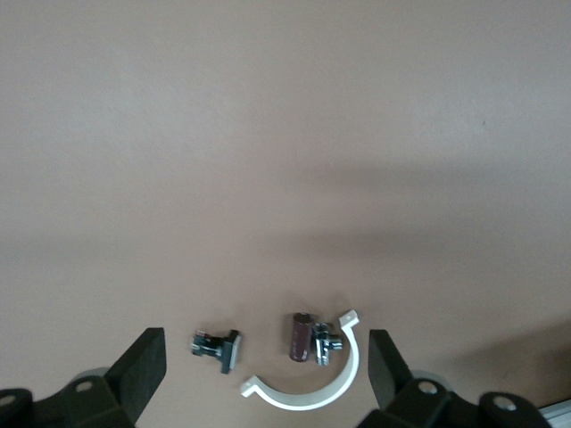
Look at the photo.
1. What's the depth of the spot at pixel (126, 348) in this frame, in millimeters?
roughly 487 mm
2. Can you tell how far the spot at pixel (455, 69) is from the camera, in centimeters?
roughly 43.0 cm
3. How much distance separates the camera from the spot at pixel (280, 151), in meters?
roughly 0.440 m
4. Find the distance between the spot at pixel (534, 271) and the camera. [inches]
roughly 19.5 in
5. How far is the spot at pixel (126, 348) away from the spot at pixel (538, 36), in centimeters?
roughly 68.2 cm
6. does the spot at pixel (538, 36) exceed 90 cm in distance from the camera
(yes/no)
no
